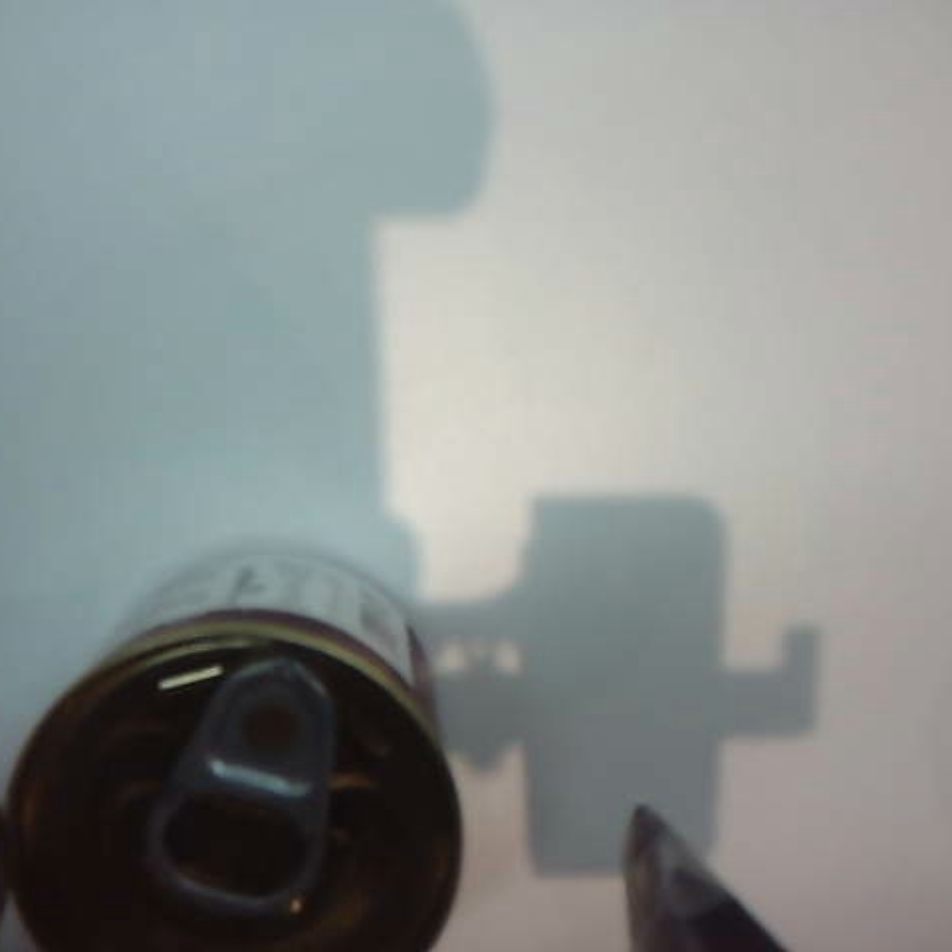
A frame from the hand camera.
> So if I just push forward from here, do I pass within 2 centimetres of the can @ (x=237, y=784)?
Yes.
